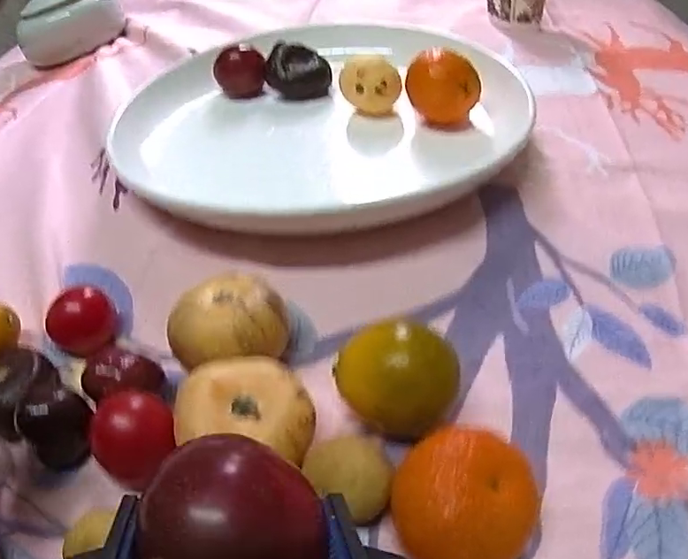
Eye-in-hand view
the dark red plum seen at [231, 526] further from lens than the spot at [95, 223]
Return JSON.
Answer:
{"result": false}
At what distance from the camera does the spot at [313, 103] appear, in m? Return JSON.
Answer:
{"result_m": 0.358}
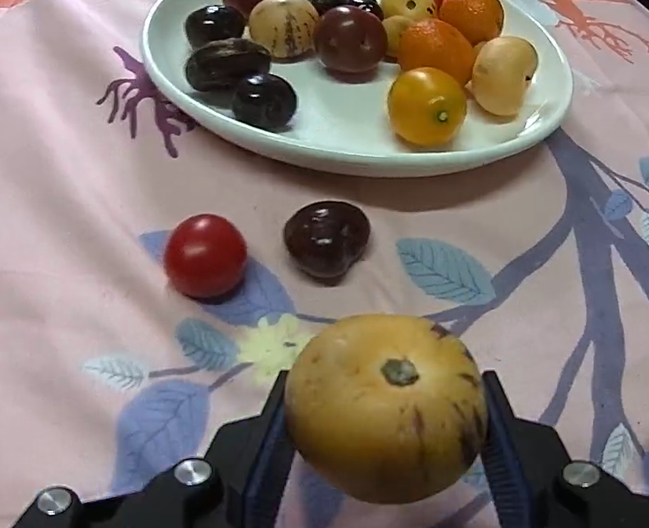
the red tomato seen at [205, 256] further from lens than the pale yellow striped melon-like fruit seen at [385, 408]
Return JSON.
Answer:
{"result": true}
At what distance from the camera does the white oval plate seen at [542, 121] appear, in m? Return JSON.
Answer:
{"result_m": 0.217}
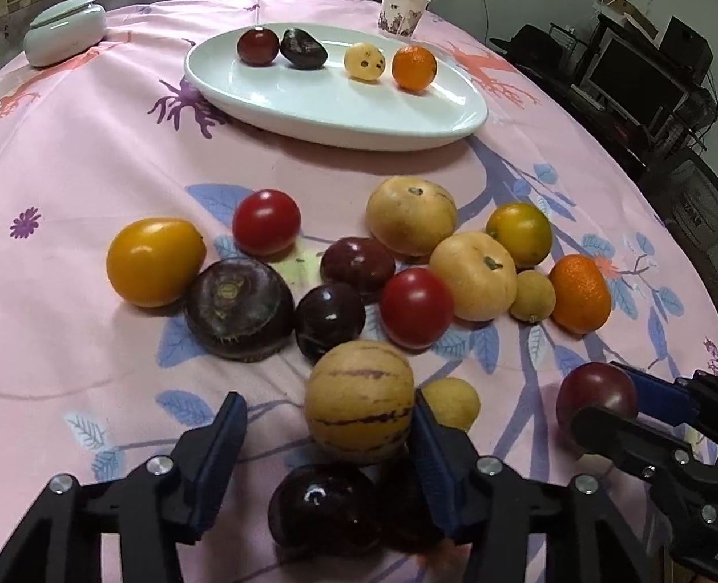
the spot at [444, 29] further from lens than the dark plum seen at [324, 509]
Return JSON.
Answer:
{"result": true}
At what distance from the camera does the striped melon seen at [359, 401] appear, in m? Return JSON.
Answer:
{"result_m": 0.094}
